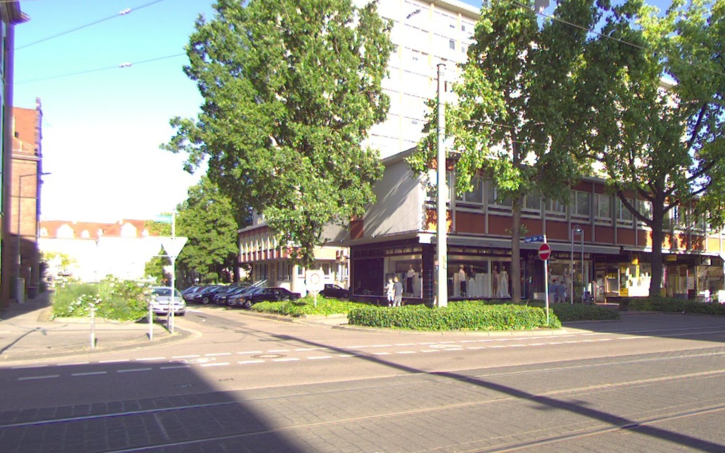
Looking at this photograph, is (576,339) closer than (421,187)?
Yes

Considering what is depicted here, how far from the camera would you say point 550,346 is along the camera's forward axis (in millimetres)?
13083

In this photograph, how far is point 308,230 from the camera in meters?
28.5

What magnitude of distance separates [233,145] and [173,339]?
13068 millimetres

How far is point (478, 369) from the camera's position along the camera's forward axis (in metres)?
9.87

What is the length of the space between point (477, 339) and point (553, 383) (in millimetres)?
7599

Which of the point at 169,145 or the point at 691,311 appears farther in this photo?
the point at 169,145

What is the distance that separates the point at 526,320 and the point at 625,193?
71.9 ft

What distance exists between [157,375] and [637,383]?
27.7 ft

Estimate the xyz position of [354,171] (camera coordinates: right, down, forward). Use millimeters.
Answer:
(-373, -2715, 28091)

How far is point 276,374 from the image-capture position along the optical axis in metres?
10.0

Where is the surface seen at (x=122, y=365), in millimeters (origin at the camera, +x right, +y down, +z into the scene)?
(-5017, 2823, 11648)

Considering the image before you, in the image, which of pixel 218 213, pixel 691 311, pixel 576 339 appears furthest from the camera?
pixel 218 213

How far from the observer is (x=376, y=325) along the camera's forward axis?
65.5ft

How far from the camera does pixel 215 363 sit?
1153 centimetres

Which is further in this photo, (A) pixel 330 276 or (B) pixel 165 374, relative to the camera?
(A) pixel 330 276

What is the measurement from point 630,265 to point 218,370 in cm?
4610

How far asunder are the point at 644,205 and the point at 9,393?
99.9 ft

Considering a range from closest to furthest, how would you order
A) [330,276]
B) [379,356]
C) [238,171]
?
[379,356]
[238,171]
[330,276]

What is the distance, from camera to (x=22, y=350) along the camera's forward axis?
13.8 metres

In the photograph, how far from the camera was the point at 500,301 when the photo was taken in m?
22.4

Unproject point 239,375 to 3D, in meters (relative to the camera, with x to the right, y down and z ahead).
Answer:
(-2.26, 2.65, 10.05)

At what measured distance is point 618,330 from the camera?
1700 cm
